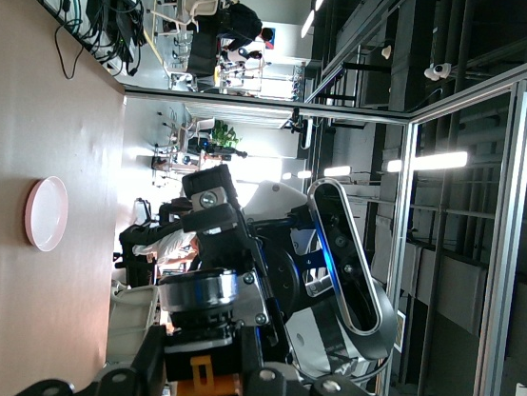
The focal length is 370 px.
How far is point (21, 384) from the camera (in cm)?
86.8
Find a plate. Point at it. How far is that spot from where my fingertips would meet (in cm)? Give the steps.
Where the fingertips would meet: pixel (203, 346), depth ≈ 16.4 cm
Plate: pixel (47, 207), depth ≈ 88.1 cm
Ahead = object depth - fingertip depth = 88.1 - 16.4 = 71.7 cm
Right of the fingertips ≈ -42.1 cm
Down from the fingertips ≈ -5.9 cm
Straight-line distance = √(ahead² + right² + down²) = √(71.7² + (-42.1)² + (-5.9)²) = 83.4 cm
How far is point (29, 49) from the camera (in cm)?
76.3
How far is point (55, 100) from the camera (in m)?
0.90
